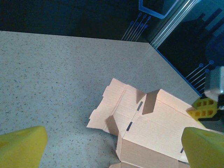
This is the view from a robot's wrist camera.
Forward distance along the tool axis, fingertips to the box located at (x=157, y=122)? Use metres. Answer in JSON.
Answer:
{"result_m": 0.142}
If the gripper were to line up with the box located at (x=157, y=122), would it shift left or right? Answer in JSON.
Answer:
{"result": "right"}
